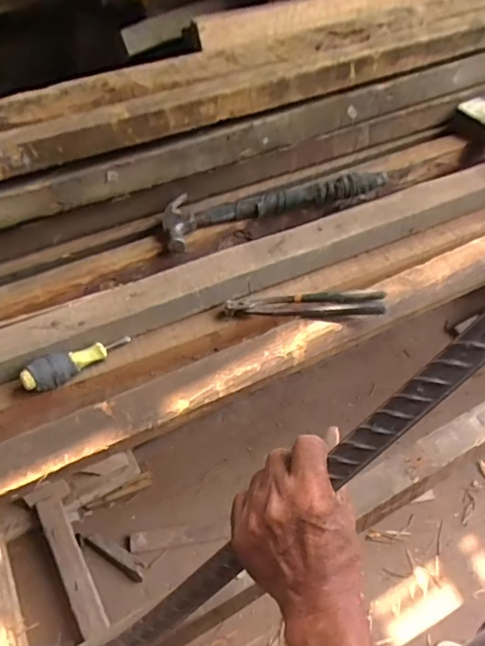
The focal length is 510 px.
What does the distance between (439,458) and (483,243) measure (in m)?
0.360

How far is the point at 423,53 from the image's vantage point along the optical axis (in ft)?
2.628

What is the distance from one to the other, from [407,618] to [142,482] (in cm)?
76.8

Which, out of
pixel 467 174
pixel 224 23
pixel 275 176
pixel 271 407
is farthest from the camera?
pixel 271 407

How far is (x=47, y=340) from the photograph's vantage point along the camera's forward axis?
66.4cm

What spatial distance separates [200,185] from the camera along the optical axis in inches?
32.26

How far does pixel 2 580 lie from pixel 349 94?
79.3cm

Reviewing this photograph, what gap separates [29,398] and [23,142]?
0.318m

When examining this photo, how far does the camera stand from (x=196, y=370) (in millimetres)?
654

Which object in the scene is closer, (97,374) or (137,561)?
(97,374)

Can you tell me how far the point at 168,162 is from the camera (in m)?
0.787

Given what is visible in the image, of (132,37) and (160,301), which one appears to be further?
(132,37)

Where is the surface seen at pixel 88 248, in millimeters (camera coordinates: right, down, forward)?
(-223, -99, 819)

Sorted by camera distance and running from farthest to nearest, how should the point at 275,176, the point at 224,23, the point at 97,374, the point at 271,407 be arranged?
the point at 271,407 > the point at 224,23 > the point at 275,176 > the point at 97,374

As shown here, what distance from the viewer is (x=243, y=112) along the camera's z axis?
2.621 ft

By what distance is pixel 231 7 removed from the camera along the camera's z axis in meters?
1.228

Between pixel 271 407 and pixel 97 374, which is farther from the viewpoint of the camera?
pixel 271 407

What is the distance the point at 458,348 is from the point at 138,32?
110.2cm

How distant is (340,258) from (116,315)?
323 mm

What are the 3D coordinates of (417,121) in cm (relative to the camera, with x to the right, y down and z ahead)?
(28.0, -30.7, 85.3)

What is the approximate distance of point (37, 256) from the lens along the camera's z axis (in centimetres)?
79.6

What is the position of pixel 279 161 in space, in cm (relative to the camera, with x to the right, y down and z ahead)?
(6.2, -23.8, 84.5)

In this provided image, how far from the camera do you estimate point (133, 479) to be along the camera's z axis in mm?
1385
